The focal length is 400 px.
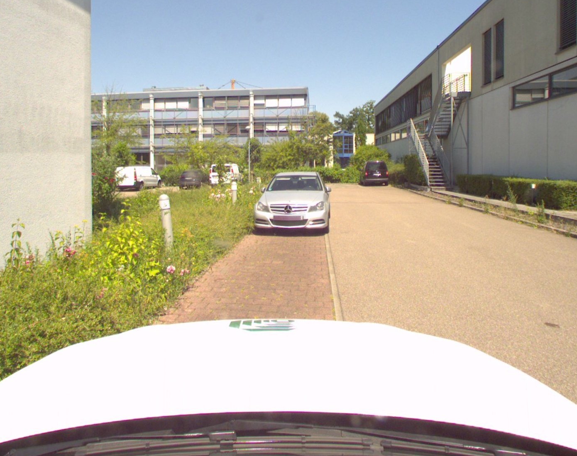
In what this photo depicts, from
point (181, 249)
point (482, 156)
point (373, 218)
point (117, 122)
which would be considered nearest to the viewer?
point (181, 249)

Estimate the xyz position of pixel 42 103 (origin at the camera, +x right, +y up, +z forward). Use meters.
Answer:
(-5.58, 2.74, 8.36)

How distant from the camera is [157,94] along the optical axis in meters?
44.7

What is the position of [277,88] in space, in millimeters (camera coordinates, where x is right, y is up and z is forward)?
(-1340, 16164, 45603)

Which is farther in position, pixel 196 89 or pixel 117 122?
pixel 196 89

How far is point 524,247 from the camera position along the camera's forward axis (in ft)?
26.6

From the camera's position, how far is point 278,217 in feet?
30.4

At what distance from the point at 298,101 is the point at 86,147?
3658 cm

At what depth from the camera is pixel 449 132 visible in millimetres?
25558

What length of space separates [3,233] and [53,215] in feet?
4.81

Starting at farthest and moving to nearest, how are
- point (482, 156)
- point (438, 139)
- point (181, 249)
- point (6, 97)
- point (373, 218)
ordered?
point (438, 139)
point (482, 156)
point (373, 218)
point (6, 97)
point (181, 249)

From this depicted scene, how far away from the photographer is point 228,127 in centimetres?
4519

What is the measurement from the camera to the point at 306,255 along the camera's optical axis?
726cm

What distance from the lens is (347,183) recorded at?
33.6 m

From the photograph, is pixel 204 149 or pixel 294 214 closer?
pixel 294 214

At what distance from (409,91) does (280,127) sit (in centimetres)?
1463

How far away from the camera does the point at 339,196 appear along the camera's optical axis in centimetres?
2172

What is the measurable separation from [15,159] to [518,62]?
18.4m

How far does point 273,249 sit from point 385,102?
44925mm

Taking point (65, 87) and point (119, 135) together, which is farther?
point (119, 135)

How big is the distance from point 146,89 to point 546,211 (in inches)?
2048

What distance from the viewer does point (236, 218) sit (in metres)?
9.30

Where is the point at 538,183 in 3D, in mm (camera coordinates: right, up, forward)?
(7995, 1479, 13632)
